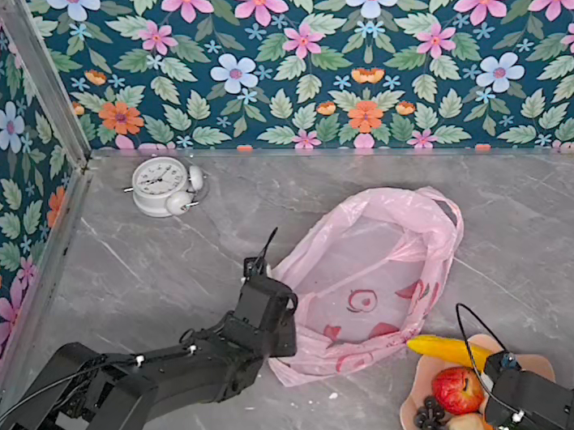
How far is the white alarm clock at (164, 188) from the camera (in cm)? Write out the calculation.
Opposite edges: (150, 217), (179, 159)
True span: about 12.4 cm
Span in pixels = sqrt((179 - 150)^2 + (217 - 159)^2) = 65 px
Focal length: about 590 px
Depth = focal length * true span / span in pixels = 590 * 12.4 / 65 = 112.6 cm
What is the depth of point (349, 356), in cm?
89.0
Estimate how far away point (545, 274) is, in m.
1.05
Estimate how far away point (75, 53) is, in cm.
108.1
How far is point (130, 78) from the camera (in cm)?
112.9
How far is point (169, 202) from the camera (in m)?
1.10
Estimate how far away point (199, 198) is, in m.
1.13
